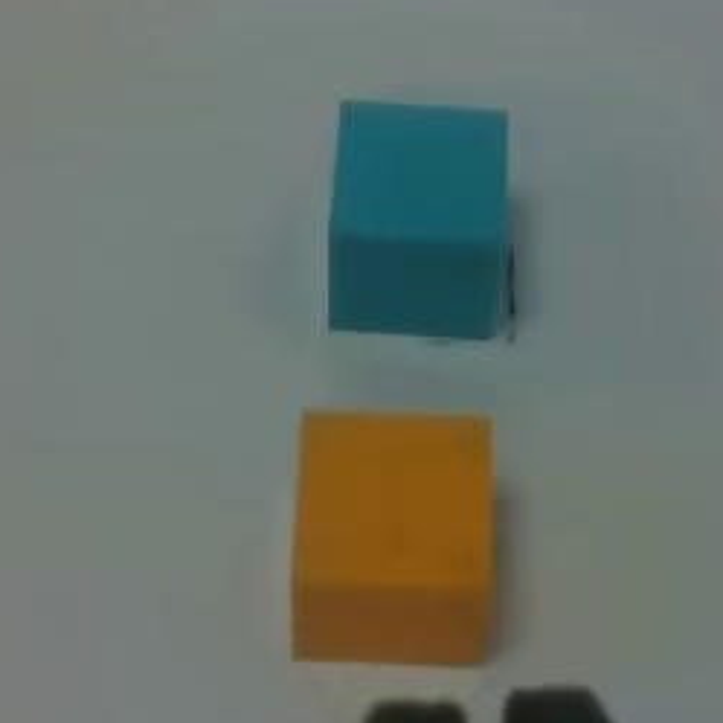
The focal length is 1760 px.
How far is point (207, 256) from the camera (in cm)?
44.3
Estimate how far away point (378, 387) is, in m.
0.422
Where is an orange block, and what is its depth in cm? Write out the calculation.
Pixel: (393, 512)
Edges: (393, 416), (393, 660)
Size in pixels = 660 - 416 = 244 px
Real size ≈ 5.2 cm
Distance = focal length * real size / size in pixels = 1760 * 5.2 / 244 = 37.5 cm
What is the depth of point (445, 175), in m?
0.413
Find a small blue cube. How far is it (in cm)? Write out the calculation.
Pixel: (419, 178)
Edges: (413, 333), (426, 107)
Size in pixels = sqrt((426 - 413)^2 + (333 - 107)^2) = 226 px
Real size ≈ 5.4 cm
Distance = focal length * real size / size in pixels = 1760 * 5.4 / 226 = 42.1 cm
